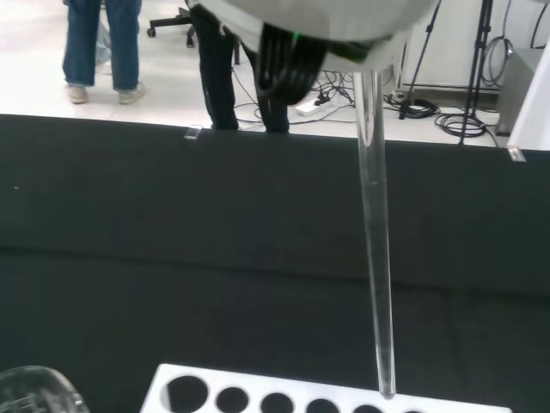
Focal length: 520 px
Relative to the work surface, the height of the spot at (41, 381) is 3.4 inches.
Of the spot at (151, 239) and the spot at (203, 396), the spot at (151, 239) is lower.
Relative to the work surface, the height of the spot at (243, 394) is 3.2 inches.
